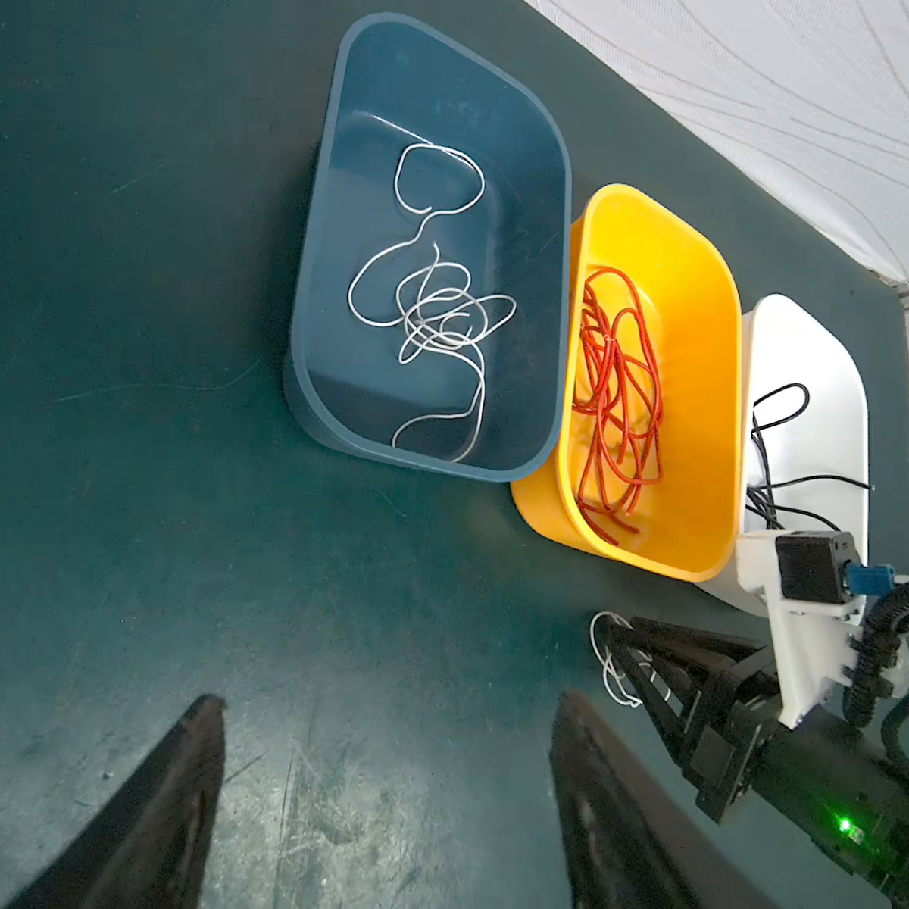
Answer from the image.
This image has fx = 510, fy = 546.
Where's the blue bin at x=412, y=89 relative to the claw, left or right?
right
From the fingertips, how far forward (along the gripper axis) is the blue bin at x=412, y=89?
12.8 in
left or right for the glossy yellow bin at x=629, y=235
right
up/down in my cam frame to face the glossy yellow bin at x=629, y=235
up
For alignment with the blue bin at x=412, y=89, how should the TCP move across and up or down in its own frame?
right by 0.6 in / up by 5.1 in
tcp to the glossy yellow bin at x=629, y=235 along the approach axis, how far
13.7 in
